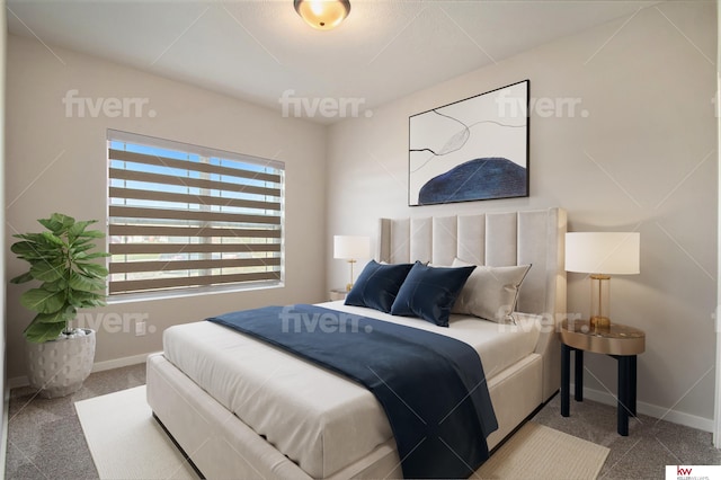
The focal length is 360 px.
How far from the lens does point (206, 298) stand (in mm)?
3678

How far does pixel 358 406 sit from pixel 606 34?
9.75 feet

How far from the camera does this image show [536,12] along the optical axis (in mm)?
2443

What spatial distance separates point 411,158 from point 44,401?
3.55 metres

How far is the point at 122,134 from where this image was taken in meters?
3.18

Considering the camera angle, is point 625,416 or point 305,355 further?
point 625,416

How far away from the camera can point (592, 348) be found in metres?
2.14

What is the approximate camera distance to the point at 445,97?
3438 millimetres

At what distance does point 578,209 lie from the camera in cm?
264

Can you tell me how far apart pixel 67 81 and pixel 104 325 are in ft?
6.68

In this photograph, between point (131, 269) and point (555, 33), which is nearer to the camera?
point (555, 33)

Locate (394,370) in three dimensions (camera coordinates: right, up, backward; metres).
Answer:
(0.15, -0.55, -1.51)

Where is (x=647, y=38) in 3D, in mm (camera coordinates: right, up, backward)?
(1907, 1338, -2371)

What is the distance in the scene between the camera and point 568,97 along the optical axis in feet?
8.88

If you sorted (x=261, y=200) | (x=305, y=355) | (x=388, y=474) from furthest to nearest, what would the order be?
(x=261, y=200) > (x=305, y=355) > (x=388, y=474)

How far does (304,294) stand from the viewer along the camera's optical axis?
14.8 ft

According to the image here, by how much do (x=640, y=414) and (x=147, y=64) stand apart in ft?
15.3

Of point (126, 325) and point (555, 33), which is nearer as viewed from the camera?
point (555, 33)

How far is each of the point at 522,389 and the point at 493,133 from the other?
2048mm

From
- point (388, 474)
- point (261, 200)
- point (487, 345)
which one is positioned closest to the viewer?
point (388, 474)

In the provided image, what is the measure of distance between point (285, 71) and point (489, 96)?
1.84 m

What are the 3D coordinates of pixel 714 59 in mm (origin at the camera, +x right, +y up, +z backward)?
(2130, 1087, -2143)

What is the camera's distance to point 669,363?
2.28 m
